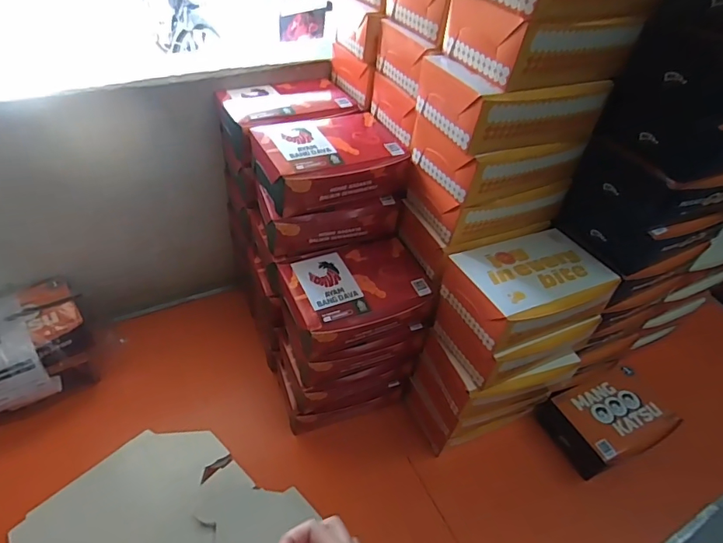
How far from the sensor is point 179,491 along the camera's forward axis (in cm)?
62.1

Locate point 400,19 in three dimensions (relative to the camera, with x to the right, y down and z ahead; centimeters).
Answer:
(4.7, -29.8, 55.8)

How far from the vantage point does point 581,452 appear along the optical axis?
2.270ft

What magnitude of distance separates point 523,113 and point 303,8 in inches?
80.63

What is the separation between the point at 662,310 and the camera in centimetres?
74.5

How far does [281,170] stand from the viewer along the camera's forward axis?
531 millimetres

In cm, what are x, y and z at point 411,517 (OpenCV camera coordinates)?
(7.2, 35.4, 67.6)

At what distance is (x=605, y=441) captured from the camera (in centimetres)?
67.5

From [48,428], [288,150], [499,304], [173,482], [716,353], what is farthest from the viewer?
[716,353]

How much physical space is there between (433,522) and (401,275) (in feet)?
1.148

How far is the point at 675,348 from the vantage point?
110.5cm

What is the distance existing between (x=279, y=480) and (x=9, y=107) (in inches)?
26.56

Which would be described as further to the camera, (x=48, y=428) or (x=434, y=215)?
(x=48, y=428)

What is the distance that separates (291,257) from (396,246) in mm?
143

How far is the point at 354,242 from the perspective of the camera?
628 millimetres

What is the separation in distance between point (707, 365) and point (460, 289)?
861 mm

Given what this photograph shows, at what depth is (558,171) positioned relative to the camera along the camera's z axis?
589mm

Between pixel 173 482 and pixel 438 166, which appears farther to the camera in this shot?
pixel 173 482

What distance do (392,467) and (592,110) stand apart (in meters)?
0.550

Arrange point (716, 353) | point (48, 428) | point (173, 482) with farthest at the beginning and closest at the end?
point (716, 353) > point (48, 428) > point (173, 482)

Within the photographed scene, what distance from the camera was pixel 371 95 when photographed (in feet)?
2.134

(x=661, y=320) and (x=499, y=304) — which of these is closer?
(x=499, y=304)

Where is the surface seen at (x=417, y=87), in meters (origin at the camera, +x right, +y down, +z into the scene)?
(0.064, -0.213, 0.545)
